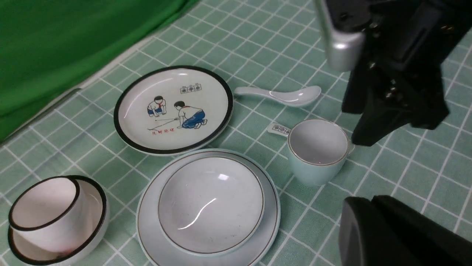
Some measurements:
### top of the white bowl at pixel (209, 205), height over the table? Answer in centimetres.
4.6 cm

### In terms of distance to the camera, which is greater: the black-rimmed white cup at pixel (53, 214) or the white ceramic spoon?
the white ceramic spoon

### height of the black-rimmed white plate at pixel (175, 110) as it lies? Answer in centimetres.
2.1 cm

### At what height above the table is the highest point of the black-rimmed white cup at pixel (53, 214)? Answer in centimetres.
9.2 cm

